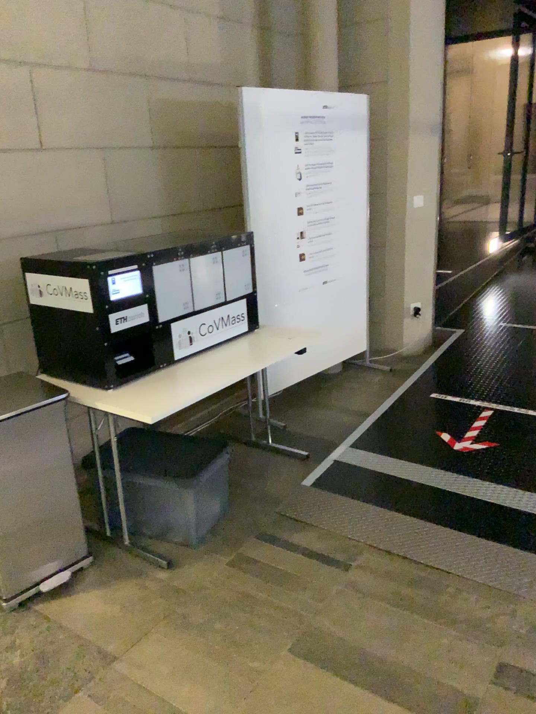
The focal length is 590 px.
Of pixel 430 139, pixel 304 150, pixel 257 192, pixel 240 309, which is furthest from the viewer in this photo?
pixel 430 139

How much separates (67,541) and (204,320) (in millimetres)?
1124

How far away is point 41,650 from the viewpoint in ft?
6.64

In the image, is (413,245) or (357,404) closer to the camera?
(357,404)

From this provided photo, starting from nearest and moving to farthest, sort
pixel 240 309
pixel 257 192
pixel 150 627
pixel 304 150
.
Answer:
pixel 150 627 → pixel 240 309 → pixel 257 192 → pixel 304 150

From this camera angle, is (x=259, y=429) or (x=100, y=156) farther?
(x=259, y=429)

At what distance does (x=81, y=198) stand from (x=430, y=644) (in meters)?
2.61

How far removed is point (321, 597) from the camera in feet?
7.18

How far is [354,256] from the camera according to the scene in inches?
166

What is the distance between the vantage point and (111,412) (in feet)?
7.36

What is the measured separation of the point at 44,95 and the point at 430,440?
2639 mm

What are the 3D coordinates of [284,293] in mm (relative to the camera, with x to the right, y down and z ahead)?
(113, -354, 3736)

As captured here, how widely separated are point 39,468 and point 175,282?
0.96 metres

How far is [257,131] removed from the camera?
3.35m

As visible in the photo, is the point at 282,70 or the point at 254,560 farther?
the point at 282,70

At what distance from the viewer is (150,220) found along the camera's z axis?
3.59m

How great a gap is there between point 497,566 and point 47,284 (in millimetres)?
2073

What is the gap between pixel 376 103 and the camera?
4.26 meters

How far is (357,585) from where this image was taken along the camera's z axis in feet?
7.34

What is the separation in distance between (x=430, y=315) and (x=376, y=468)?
2165 millimetres

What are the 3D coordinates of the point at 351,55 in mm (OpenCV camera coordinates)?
(613, -2119, 4289)

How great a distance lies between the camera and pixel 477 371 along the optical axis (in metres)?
3.87

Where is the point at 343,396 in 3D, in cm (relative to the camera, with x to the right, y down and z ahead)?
(52, 32, 405)
